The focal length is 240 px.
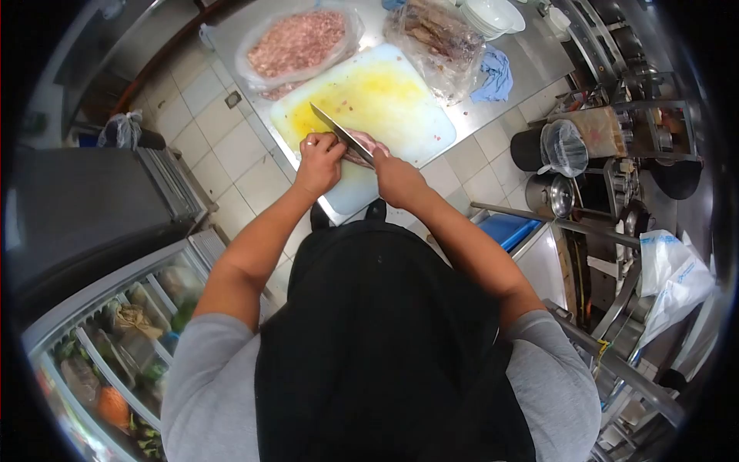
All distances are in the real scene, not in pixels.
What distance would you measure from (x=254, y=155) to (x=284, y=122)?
954 millimetres

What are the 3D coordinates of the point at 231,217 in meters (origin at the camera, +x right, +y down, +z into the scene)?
(-0.861, -0.087, 1.304)

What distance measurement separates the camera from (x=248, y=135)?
1.26 m

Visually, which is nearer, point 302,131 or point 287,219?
point 287,219

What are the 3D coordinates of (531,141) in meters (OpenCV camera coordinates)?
(1.294, -0.723, 1.464)

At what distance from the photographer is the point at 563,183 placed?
4.255ft

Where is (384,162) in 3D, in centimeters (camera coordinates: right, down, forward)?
(2.9, -13.2, 44.1)

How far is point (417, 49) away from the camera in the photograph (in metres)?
0.51

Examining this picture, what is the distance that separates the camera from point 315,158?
464 millimetres

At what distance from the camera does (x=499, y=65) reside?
0.54 metres

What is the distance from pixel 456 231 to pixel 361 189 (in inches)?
11.03

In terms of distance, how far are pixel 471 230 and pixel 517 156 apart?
161.8cm

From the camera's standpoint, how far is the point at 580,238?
60.40 inches

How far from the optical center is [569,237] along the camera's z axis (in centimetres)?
169.4

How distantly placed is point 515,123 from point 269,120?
184.1 cm

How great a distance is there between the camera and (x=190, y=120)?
1.14 meters

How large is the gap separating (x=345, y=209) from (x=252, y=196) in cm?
101.4

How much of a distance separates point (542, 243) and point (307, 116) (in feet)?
3.55

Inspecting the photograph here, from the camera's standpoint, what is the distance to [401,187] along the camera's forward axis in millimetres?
429
